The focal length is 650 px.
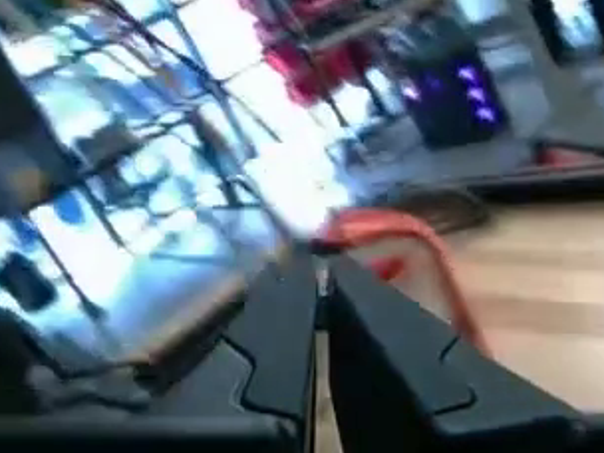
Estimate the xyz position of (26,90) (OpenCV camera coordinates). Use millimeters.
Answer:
(-1455, -720, 3302)

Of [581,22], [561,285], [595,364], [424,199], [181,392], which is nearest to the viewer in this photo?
[181,392]

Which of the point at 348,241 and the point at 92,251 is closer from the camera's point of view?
the point at 348,241

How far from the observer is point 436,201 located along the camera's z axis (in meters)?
0.54

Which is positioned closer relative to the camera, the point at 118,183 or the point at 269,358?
the point at 269,358

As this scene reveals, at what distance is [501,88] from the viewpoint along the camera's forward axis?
10.901 ft

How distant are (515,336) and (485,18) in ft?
10.91

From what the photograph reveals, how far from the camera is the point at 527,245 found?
0.43 meters

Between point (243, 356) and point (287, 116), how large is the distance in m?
3.72

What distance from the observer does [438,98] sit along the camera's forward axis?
3.34 meters

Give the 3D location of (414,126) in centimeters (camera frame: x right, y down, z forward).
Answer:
(61.7, -55.7, 355.2)

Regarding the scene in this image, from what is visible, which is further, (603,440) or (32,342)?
(32,342)

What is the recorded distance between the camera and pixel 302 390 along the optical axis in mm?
64

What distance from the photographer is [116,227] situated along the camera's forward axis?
3487 mm

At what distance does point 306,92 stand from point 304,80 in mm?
70

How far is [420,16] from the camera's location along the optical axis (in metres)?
3.44

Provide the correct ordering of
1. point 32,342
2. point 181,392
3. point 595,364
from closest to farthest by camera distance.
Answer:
1. point 181,392
2. point 595,364
3. point 32,342

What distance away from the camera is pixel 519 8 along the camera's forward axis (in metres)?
3.23

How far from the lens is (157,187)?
11.648ft

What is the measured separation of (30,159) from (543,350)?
340.5cm

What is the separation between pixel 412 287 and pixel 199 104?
3.38m

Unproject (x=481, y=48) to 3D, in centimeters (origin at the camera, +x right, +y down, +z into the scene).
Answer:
(93.9, -93.3, 334.8)

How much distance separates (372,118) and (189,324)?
328.2 cm
